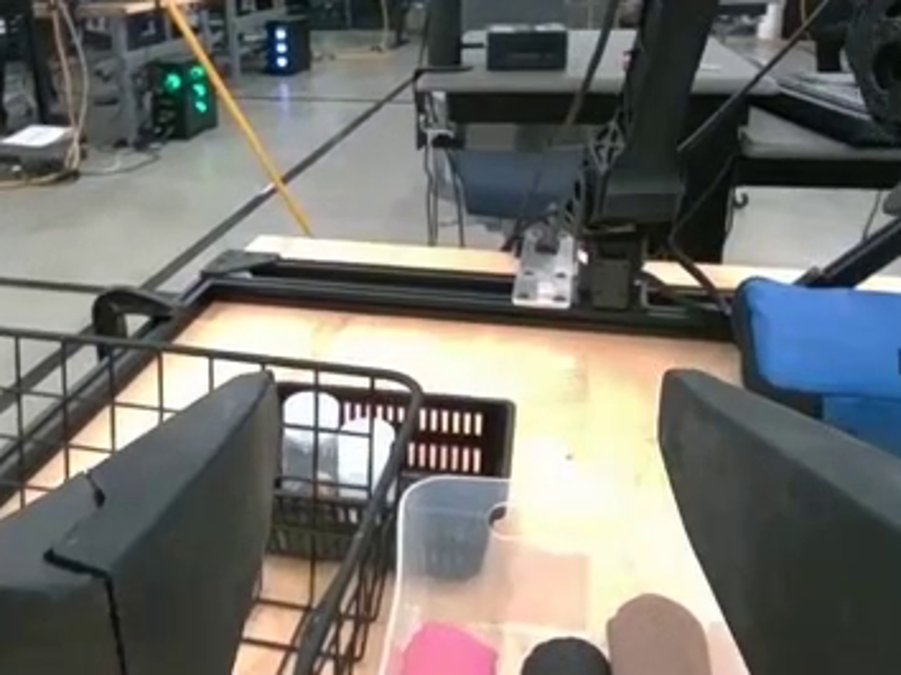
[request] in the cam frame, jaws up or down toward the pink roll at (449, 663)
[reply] Down.
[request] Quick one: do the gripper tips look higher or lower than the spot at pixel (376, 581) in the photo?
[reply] Higher.
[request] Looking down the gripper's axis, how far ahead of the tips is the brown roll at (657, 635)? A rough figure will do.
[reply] 0.16 metres.
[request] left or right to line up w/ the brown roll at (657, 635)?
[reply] Right.
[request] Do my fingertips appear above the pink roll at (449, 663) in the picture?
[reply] Yes.
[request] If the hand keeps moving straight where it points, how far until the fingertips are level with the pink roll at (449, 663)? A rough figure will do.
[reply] 0.15 metres.
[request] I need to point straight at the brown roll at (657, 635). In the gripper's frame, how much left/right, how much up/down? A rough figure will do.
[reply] Right by 0.09 metres / down by 0.20 metres.
